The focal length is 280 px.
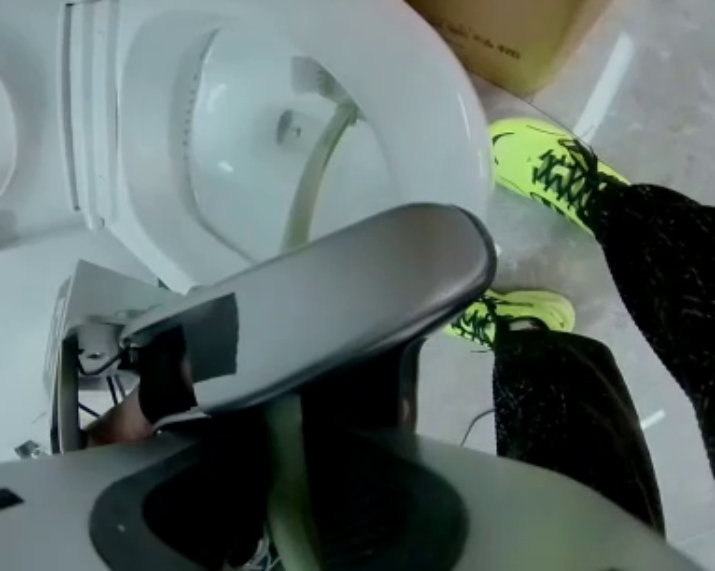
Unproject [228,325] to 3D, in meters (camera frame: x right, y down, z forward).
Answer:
(-0.032, 0.010, 0.066)

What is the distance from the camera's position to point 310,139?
0.493 m

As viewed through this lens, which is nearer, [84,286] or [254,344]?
[254,344]

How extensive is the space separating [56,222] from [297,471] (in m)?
0.531

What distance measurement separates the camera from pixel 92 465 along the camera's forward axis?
0.043 metres

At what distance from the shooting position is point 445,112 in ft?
0.429

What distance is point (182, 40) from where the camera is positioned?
0.221m

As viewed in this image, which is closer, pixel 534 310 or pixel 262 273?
pixel 262 273

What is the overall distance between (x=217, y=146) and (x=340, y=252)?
456 millimetres

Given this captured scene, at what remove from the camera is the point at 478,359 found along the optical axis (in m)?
0.702

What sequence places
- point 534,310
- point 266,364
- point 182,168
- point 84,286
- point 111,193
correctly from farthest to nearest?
point 534,310 → point 182,168 → point 111,193 → point 84,286 → point 266,364

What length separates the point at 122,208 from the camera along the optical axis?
318 millimetres

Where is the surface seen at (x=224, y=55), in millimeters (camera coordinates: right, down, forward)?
(-168, -326, 294)

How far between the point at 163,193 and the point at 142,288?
32.8cm

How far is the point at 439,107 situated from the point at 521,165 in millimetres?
375

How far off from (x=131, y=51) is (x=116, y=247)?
0.869 metres

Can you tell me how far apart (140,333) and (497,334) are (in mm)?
518

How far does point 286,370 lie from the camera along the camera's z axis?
0.205 feet

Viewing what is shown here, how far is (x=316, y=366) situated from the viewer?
6.2 centimetres

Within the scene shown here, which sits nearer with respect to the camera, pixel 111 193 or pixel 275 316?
pixel 275 316

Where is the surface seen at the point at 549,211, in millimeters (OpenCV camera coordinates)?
(363, -132, 490)

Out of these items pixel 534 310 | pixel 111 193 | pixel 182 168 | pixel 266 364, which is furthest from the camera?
pixel 534 310

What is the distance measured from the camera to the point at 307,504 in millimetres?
86
